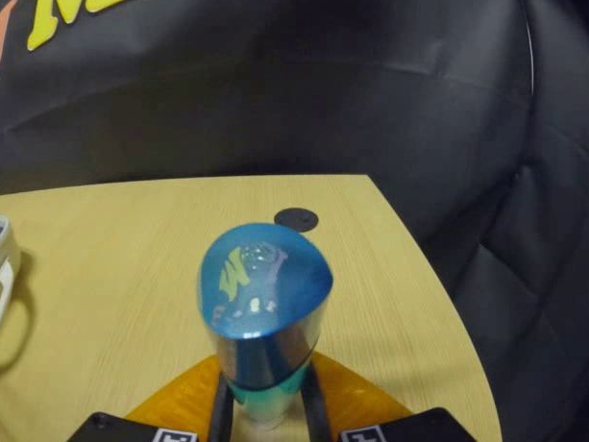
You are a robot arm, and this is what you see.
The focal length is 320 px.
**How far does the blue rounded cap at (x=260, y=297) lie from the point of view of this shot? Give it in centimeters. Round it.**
7 centimeters

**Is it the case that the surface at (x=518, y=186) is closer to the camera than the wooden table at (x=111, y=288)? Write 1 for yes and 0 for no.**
0

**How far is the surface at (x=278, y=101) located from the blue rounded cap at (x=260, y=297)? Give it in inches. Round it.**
17 inches

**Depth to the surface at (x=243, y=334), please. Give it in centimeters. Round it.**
7 centimeters

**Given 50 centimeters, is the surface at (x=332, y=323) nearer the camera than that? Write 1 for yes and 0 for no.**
1

